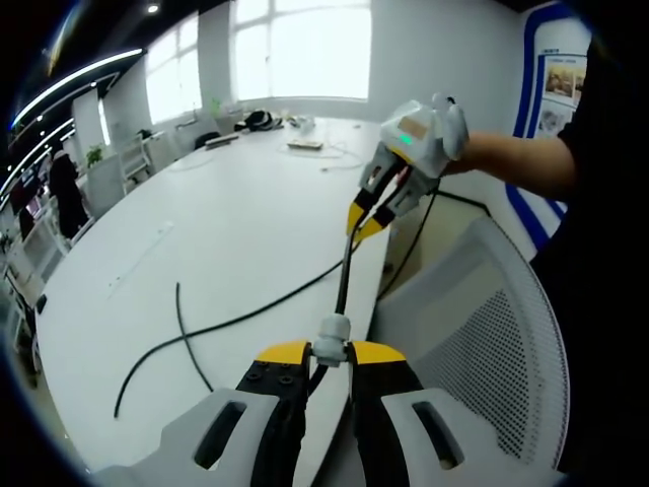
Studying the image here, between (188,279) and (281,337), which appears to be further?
(188,279)

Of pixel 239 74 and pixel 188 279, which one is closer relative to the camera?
pixel 188 279

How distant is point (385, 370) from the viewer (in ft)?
0.246

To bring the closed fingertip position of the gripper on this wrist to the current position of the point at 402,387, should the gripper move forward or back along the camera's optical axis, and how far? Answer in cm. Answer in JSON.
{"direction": "back", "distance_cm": 5.3}

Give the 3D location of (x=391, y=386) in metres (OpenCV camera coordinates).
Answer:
(0.023, 0.051, 0.064)

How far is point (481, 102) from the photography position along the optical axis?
4.291 ft

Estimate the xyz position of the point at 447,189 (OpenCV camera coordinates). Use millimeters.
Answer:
(1354, -638, 2106)

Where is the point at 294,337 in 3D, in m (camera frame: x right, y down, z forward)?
(-0.052, 0.142, 0.309)

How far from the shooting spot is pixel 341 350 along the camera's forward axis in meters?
0.110

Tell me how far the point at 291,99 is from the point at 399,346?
95.63 inches

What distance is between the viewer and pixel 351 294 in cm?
37.1

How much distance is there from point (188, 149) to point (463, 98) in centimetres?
237.1

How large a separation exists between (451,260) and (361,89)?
215.4 centimetres

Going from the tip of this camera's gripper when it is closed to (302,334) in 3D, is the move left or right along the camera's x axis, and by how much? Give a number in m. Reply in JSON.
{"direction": "left", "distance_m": 0.043}

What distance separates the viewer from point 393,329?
0.952 ft

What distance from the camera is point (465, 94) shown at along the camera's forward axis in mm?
1328

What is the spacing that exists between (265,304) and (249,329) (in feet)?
0.173

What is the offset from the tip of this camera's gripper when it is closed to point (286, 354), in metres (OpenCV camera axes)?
(-0.023, -0.007, -0.025)

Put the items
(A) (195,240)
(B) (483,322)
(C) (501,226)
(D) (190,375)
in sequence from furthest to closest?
(C) (501,226), (A) (195,240), (D) (190,375), (B) (483,322)

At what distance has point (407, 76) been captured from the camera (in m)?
1.441

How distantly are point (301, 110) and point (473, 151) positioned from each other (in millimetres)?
2269

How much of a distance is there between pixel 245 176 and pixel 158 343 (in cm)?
63.1

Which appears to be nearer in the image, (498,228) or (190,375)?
(498,228)

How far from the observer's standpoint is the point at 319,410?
0.226 m

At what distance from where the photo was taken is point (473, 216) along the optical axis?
192.6 centimetres

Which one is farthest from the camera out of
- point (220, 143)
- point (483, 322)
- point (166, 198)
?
point (220, 143)

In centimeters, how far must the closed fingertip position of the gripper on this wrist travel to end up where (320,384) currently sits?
19.6
